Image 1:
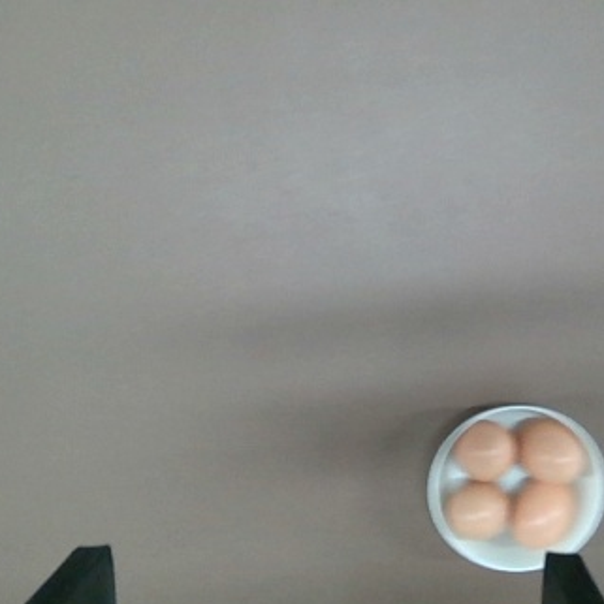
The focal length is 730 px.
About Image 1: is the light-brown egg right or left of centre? right
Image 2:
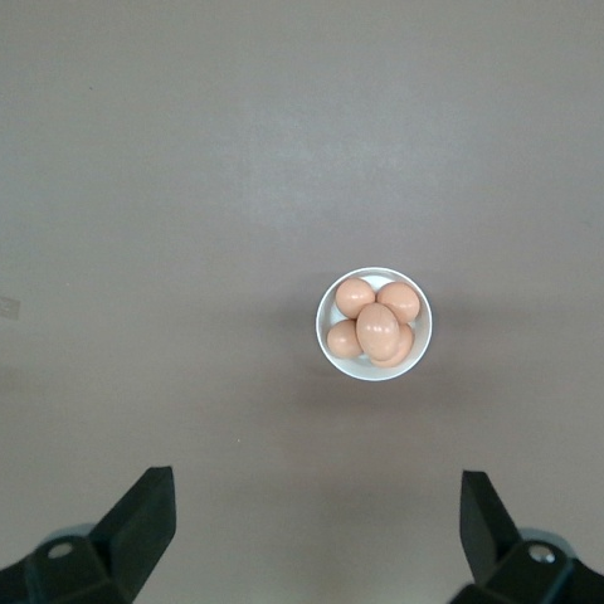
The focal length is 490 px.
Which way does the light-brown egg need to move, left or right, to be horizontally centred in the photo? left
